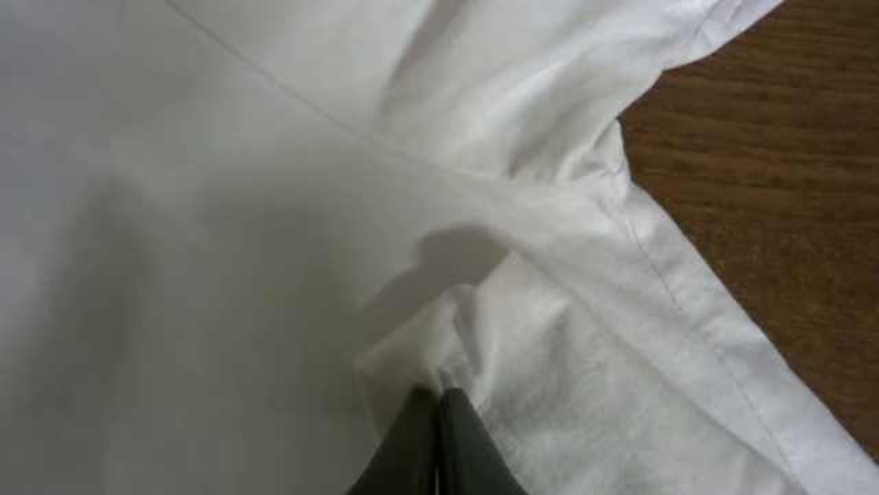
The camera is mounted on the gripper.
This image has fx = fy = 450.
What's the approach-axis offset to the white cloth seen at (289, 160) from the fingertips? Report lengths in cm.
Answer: 3.4
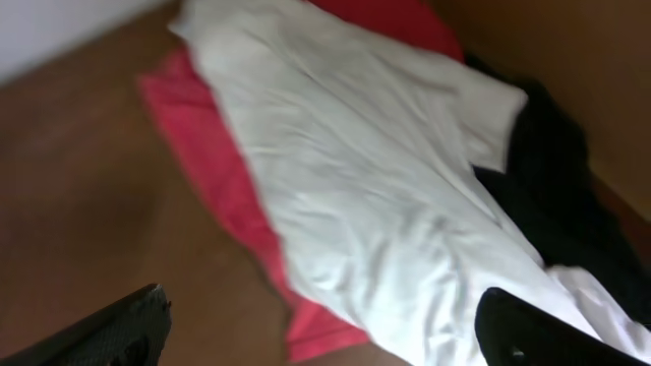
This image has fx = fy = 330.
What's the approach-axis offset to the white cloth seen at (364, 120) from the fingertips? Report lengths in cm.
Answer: 25.3
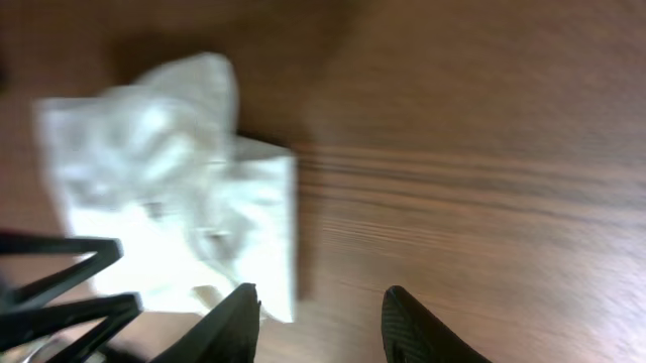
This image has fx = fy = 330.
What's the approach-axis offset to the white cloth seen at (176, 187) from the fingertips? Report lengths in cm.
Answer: 11.1
